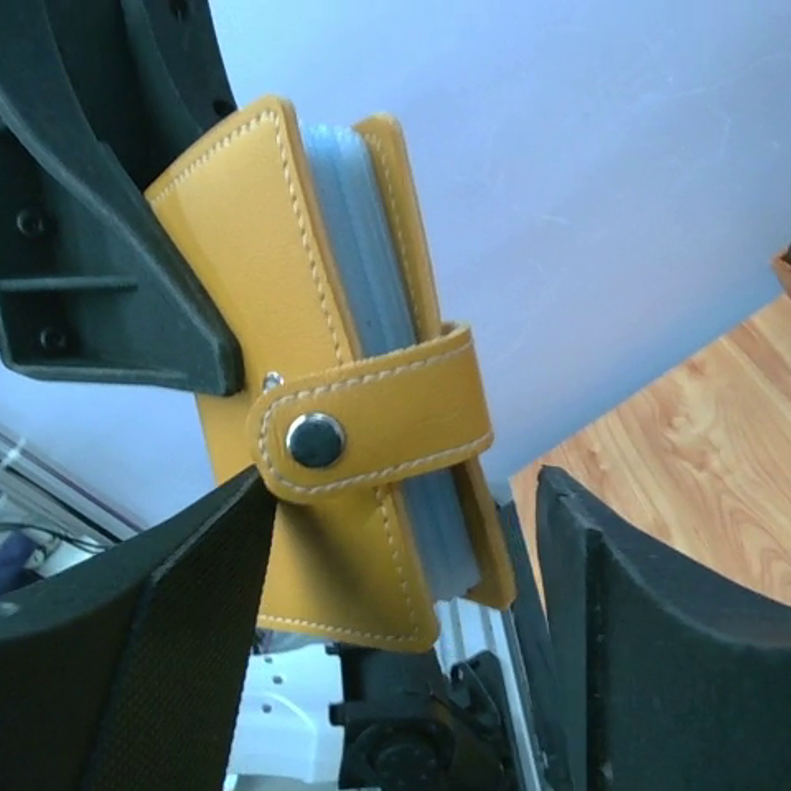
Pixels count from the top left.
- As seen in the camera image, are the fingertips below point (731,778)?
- No
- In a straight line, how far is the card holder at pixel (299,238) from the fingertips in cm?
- Approx. 5.6 cm
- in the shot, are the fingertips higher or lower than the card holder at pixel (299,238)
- Lower
